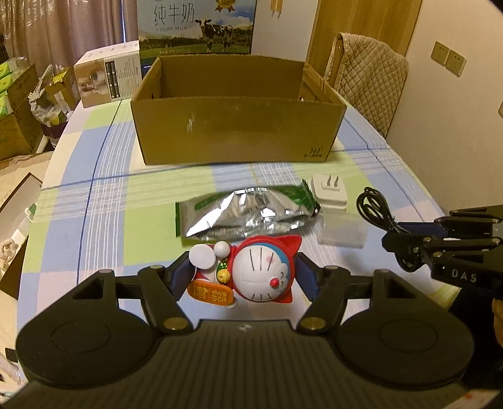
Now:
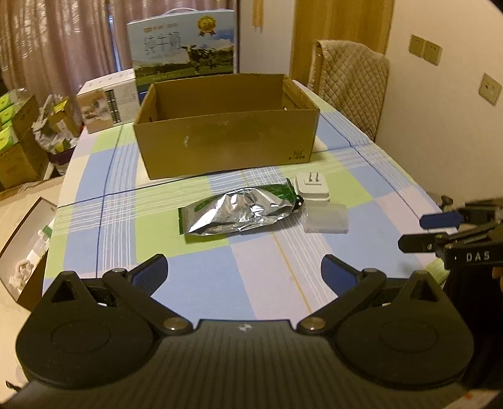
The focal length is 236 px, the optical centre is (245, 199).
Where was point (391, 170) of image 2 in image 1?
[408, 180]
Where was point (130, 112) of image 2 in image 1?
[131, 87]
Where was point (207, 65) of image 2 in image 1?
[220, 43]
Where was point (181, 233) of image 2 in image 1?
[177, 234]
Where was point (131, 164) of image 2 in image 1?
[126, 146]
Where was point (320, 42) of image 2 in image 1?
[342, 34]
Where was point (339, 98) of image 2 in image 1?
[354, 95]
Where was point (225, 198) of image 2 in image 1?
[233, 198]
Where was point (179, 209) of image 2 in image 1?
[177, 204]
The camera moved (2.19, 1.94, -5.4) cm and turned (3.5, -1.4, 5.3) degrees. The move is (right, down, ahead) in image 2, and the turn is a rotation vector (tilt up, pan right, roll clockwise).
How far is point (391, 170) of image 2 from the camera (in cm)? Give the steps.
In image 1: (408, 180)
Lens distortion: too large to triangulate
Depth ~ 48.2 cm
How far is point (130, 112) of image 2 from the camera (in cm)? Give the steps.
In image 1: (131, 87)
Lens distortion: too large to triangulate
Depth ~ 58.5 cm
